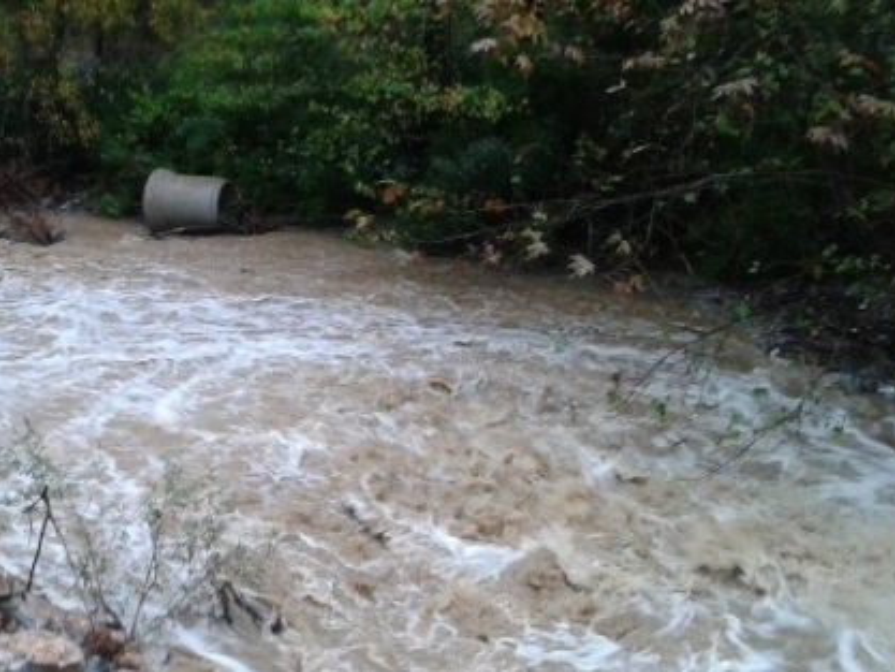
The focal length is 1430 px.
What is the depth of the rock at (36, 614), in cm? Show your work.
Edges: (11, 604), (66, 614)
True size ~ 23.4 cm
Size in pixels = sqrt((66 - 11)**2 + (614 - 604)**2) = 56 px
Depth = focal length * true size / size in pixels = 1430 * 23.4 / 56 = 597.5 cm
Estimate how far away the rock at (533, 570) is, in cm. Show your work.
Edges: (501, 577), (568, 577)
True size ~ 31.1 cm
Size in pixels = 568 - 501 = 67 px
Depth = focal length * true size / size in pixels = 1430 * 31.1 / 67 = 663.8 cm
